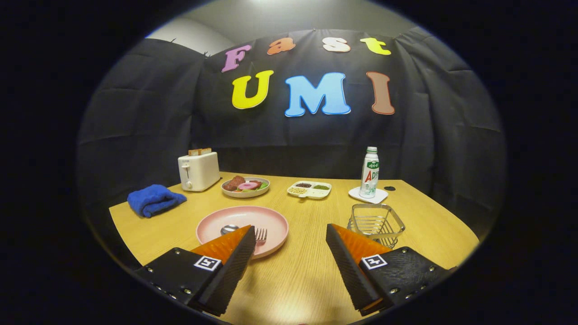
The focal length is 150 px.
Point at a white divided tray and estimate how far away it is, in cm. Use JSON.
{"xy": [309, 189], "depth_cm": 55.9}
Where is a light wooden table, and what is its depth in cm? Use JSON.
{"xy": [298, 266], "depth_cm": 19.9}
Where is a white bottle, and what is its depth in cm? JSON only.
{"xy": [370, 172], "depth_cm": 43.6}
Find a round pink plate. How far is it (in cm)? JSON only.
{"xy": [271, 223], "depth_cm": 33.8}
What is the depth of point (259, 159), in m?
0.846
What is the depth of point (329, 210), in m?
0.417
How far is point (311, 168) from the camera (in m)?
0.778
